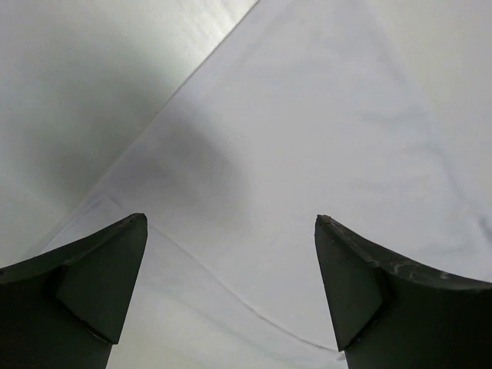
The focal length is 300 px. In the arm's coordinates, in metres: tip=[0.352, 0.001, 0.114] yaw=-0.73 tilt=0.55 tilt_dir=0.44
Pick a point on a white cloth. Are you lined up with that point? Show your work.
White cloth: at (301, 122)
Spot straight below the gripper: (204, 159)
Error right in the picture ~ 0.082 m
Error up in the picture ~ 0.027 m
Picture right, in the arm's axes = (cos(yaw), sin(yaw)) = (cos(-0.73), sin(-0.73)) = (0.745, -0.667)
Picture up, in the arm's axes = (-sin(yaw), cos(yaw)) = (0.667, 0.745)
Move = error right * picture right + error up * picture up = 0.082 * (0.745, -0.667) + 0.027 * (0.667, 0.745) = (0.079, -0.035) m
Target = tip + move = (0.352, 0.001) + (0.079, -0.035) = (0.431, -0.034) m
Distance to move = sqrt(0.079**2 + (-0.035)**2) = 0.086 m
Lined up (within 0.02 m)? 0.086 >= 0.02, so no
